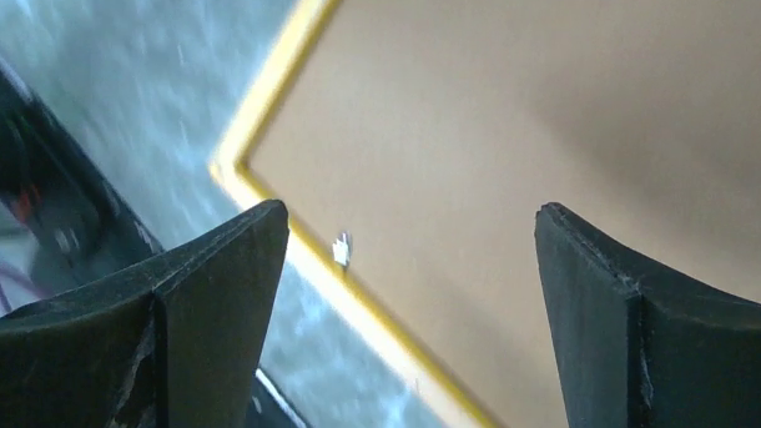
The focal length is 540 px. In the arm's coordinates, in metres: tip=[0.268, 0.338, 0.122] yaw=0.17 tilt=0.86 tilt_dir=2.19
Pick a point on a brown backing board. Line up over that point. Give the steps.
Brown backing board: pixel (636, 35)
Spot straight below the gripper: (528, 162)
Offset right in the picture ≈ 0.044 m
Offset up in the picture ≈ 0.054 m
Picture right, in the arm's axes = (cos(yaw), sin(yaw)) = (cos(0.17), sin(0.17)) = (0.986, 0.169)
Picture up, in the arm's axes = (-sin(yaw), cos(yaw)) = (-0.169, 0.986)
Move = offset right × picture right + offset up × picture up = 0.044 × (0.986, 0.169) + 0.054 × (-0.169, 0.986) = (0.034, 0.061) m
Goal = tip + move = (0.268, 0.338) + (0.034, 0.061) = (0.302, 0.399) m
Length of the move = √(0.034² + 0.061²) = 0.070 m
Lined up to begin with (within 0.02 m)? 0.070 ≥ 0.02, so no
